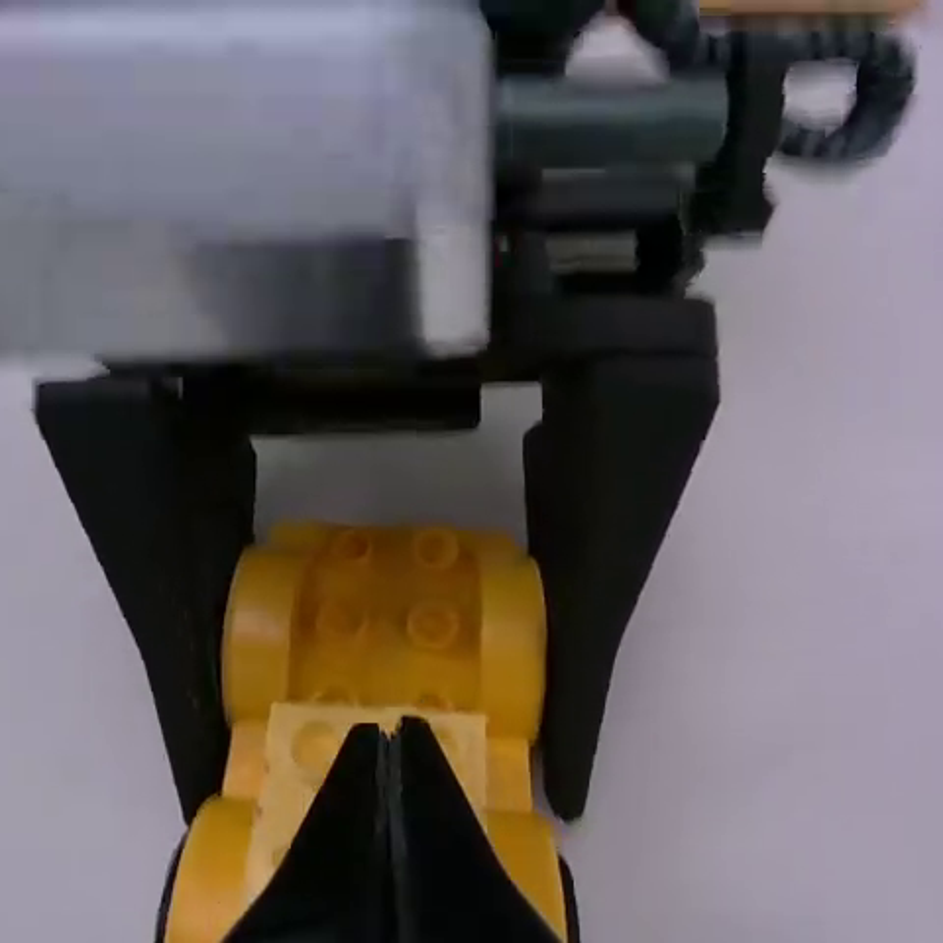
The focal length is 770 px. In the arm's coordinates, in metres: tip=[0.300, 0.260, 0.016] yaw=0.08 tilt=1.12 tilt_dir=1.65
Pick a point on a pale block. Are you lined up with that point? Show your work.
Pale block: pixel (291, 757)
Where the gripper would land if lowered straight down: (395, 862)
Offset right in the image: about -0.015 m
Offset up in the image: about 0.006 m
Image right, in the arm's axes = (cos(yaw), sin(yaw)) = (cos(0.08), sin(0.08)) = (0.997, 0.080)
Image up, in the arm's axes = (-sin(yaw), cos(yaw)) = (-0.080, 0.997)
Move = offset right * image right + offset up * image up = -0.015 * (0.997, 0.080) + 0.006 * (-0.080, 0.997) = (-0.015, 0.005) m
New position = tip + move = (0.300, 0.260) + (-0.015, 0.005) = (0.285, 0.265) m
Distance to move = sqrt((-0.015)^2 + 0.005^2) = 0.016 m
Lined up (within 0.02 m)? 0.016 < 0.02, so yes
